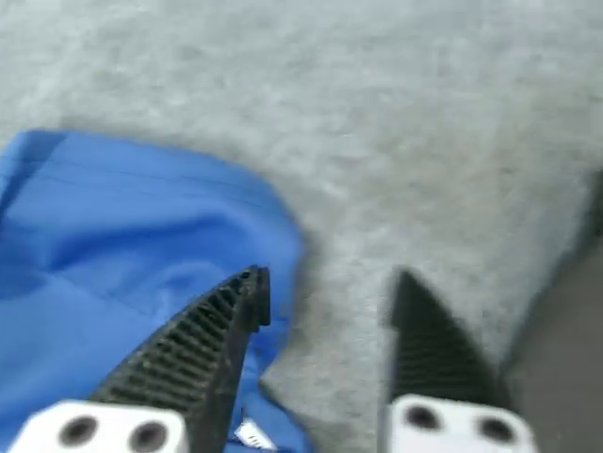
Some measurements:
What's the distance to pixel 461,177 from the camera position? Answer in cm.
Around 16.2cm.

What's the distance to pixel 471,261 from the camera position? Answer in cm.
Around 17.3cm.

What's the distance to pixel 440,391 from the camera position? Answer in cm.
Around 8.4cm.

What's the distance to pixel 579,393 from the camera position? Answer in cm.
Around 15.6cm.

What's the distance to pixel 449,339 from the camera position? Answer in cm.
Around 9.8cm.

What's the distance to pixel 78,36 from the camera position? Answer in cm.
Around 15.0cm.

